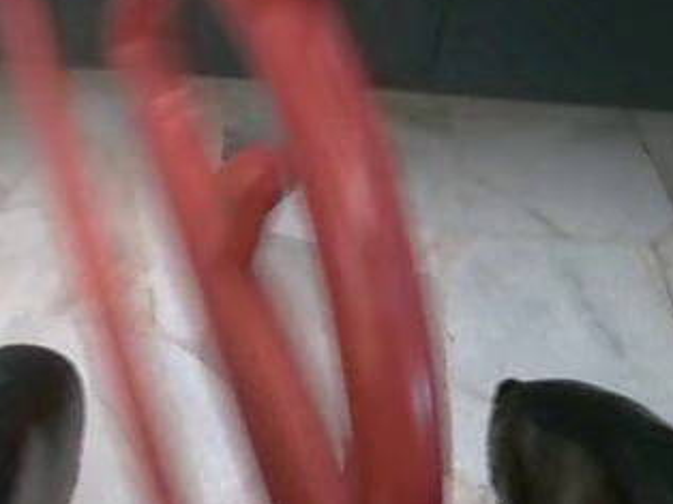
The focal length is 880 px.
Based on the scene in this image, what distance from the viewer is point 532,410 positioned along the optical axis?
0.10 metres

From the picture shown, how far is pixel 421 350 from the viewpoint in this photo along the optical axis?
0.308 ft

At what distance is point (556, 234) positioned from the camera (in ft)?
3.69

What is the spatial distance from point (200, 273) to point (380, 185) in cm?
4.3

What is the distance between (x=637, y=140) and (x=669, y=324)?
12.05 inches

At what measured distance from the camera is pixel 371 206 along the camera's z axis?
95 mm

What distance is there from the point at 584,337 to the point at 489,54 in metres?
0.34

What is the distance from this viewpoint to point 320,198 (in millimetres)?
98

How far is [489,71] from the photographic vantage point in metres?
0.92

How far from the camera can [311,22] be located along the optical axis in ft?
0.34

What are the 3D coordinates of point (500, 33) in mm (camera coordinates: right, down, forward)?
(154, -210, 887)

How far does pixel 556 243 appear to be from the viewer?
1.12 metres

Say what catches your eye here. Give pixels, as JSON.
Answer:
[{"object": "red hanger", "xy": [324, 333]}]

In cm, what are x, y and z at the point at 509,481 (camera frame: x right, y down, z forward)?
(1.9, 2.6, 10.1)
